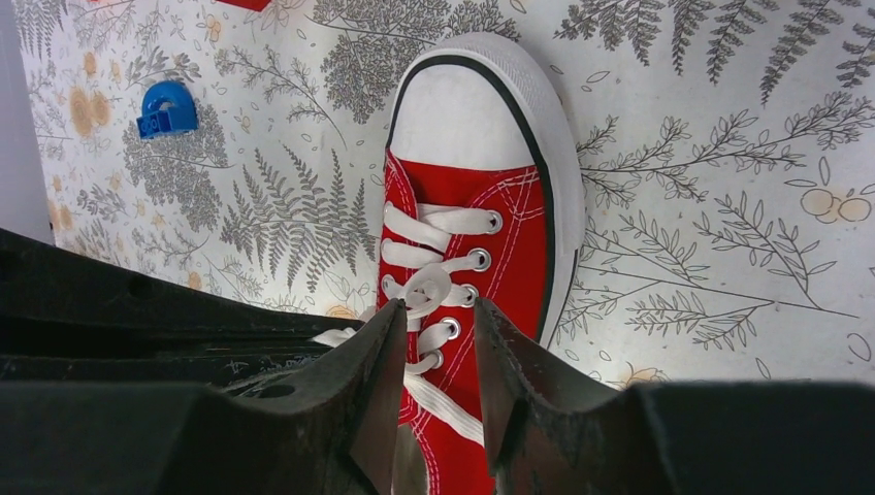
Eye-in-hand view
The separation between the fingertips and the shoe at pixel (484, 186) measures 5.4 cm.
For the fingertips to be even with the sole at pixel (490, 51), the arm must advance 8.5 cm.
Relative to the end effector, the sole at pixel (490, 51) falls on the right.
